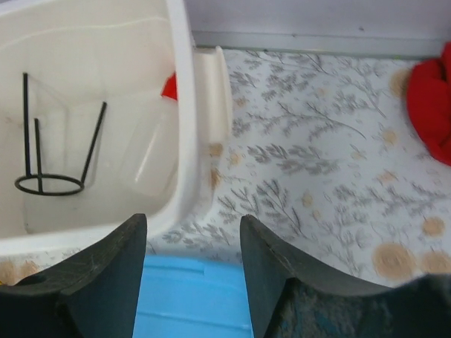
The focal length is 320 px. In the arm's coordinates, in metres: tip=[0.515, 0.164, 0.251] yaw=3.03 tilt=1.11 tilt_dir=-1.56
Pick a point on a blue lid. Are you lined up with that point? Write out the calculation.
Blue lid: pixel (192, 321)
Spot straight below the gripper: (246, 241)
Error right in the image ≈ -0.057 m
Error up in the image ≈ -0.084 m
Image right, in the arm's axes = (cos(yaw), sin(yaw)) = (cos(3.03), sin(3.03)) = (-0.994, 0.111)
Image up, in the arm's axes = (-sin(yaw), cos(yaw)) = (-0.111, -0.994)
Move = error right × image right + error up × image up = -0.057 × (-0.994, 0.111) + (-0.084) × (-0.111, -0.994) = (0.066, 0.077) m
Target = tip + move = (0.515, 0.164) + (0.066, 0.077) = (0.581, 0.241) m
Length of the move = √(0.066² + 0.077²) = 0.101 m
Lined up (within 0.02 m)? 0.101 ≥ 0.02, so no
